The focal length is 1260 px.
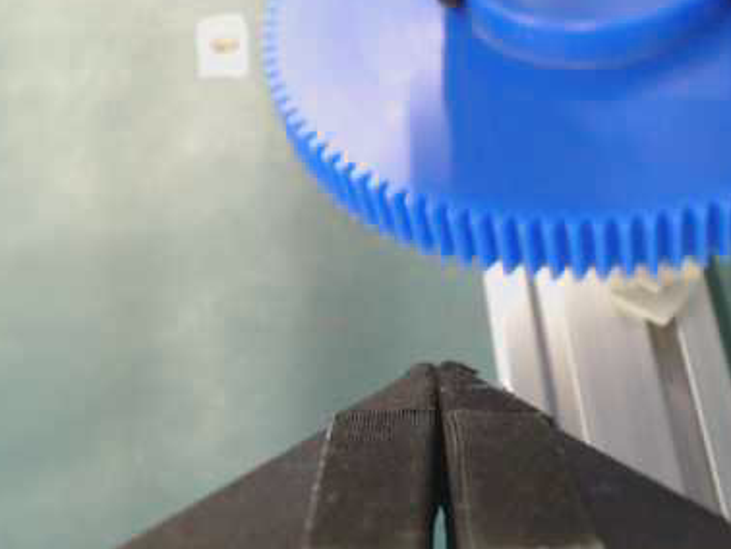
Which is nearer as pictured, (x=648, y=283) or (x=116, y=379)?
(x=648, y=283)

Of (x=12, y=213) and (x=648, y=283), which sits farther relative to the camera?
(x=12, y=213)

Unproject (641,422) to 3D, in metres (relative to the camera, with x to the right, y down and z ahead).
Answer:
(0.070, 0.037, 0.314)

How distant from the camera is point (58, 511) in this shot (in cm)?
34.6

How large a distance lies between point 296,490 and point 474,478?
0.055 feet

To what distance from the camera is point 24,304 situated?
39.0cm

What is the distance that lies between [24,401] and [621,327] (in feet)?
0.567

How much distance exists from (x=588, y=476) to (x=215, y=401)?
25.8cm

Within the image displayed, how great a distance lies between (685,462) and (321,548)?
0.231m

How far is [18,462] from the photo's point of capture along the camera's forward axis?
35.7 cm

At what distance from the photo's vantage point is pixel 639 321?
1.075 ft

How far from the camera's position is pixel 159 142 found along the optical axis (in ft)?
1.383

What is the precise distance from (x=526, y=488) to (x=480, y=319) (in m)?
0.254

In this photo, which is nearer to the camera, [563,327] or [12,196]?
[563,327]

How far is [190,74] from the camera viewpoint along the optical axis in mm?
438

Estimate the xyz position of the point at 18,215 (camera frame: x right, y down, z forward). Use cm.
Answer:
(-11.1, -1.9, 41.1)

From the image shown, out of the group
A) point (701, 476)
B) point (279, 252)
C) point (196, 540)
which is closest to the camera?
point (196, 540)

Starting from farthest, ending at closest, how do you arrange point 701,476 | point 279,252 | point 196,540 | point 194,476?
point 279,252 → point 194,476 → point 701,476 → point 196,540

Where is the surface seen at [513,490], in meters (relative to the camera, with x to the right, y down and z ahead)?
(0.013, 0.019, 0.108)

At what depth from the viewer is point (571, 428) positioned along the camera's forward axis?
1.049 ft

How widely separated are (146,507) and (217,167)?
12.0cm

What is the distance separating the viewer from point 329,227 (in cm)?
39.1

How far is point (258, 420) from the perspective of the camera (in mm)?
354
